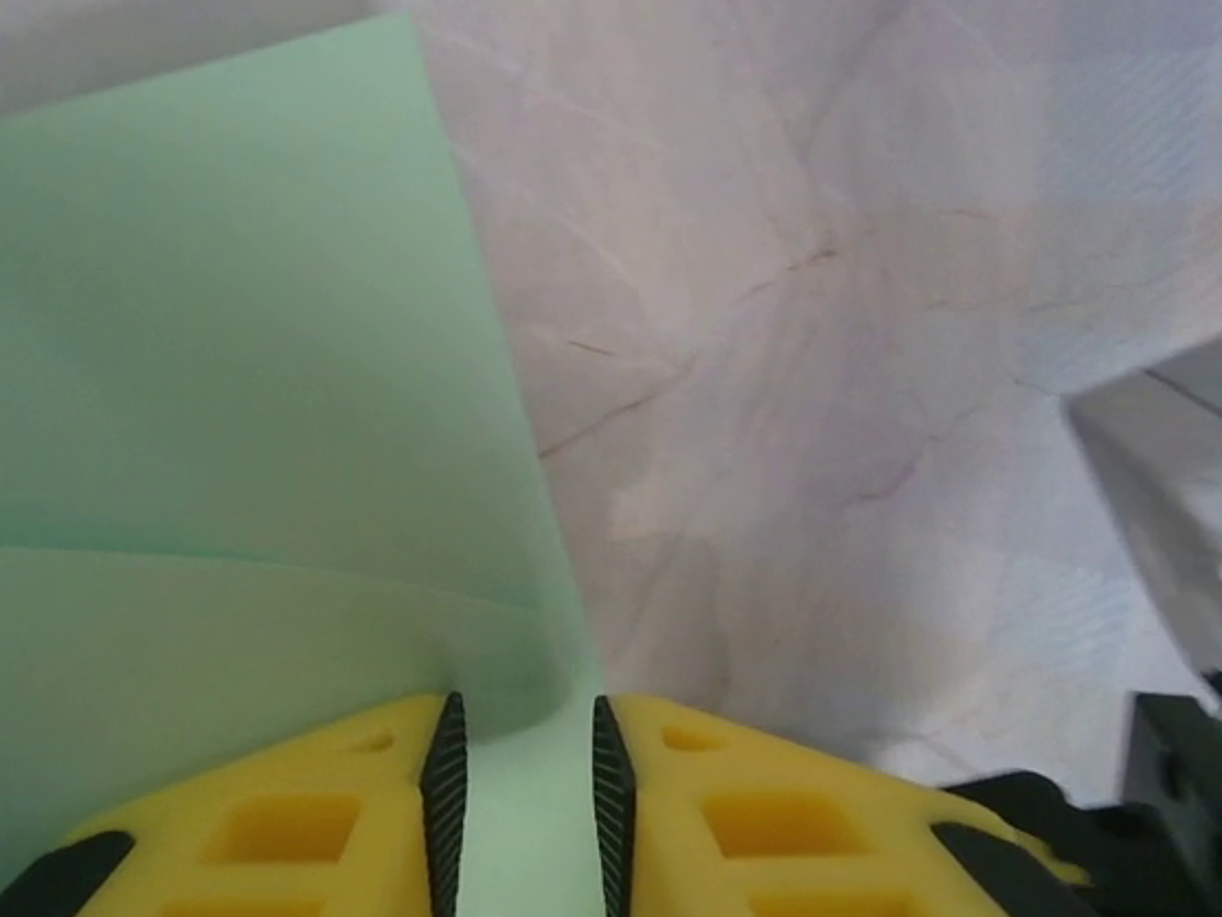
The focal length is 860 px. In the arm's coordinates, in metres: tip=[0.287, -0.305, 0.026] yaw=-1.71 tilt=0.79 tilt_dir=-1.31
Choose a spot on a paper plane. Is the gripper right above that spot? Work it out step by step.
Paper plane: pixel (161, 389)
Going straight down, the gripper lands at: (479, 710)
Gap right in the image ≈ -0.033 m
Gap up in the image ≈ 0.041 m
Image right, in the arm's axes = (cos(yaw), sin(yaw)) = (cos(-1.71), sin(-1.71)) = (-0.139, -0.990)
Image up, in the arm's axes = (-sin(yaw), cos(yaw)) = (0.990, -0.139)
Move = gap right * image right + gap up * image up = -0.033 * (-0.139, -0.990) + 0.041 * (0.990, -0.139) = (0.045, 0.027) m
Target = tip + move = (0.287, -0.305) + (0.045, 0.027) = (0.332, -0.278) m
Length of the move = sqrt(0.045^2 + 0.027^2) = 0.052 m
Lined up (within 0.02 m)? 0.052 >= 0.02, so no
